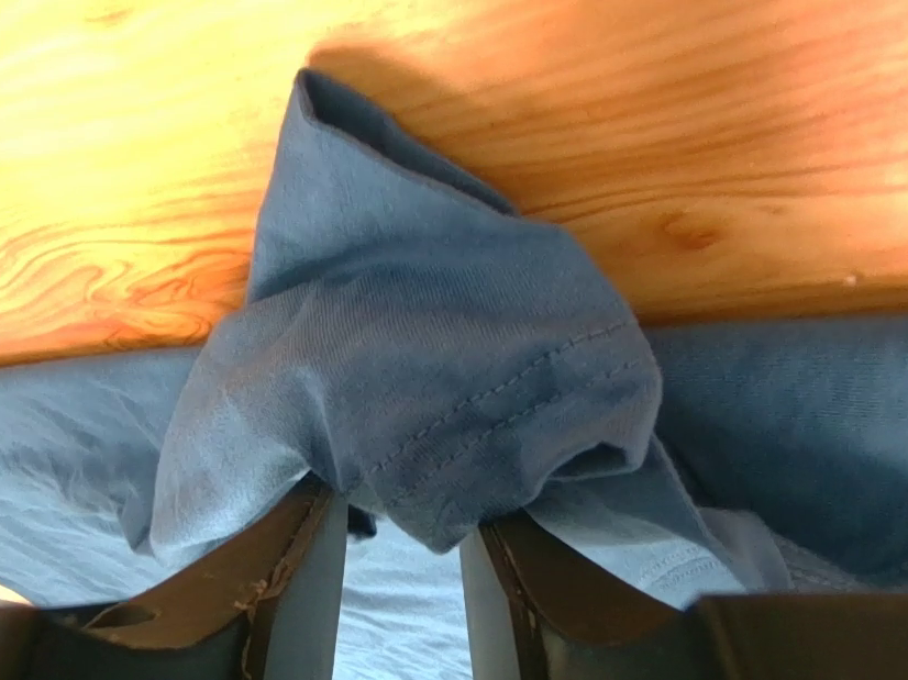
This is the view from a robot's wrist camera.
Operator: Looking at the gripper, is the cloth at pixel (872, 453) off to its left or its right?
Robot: Looks like right.
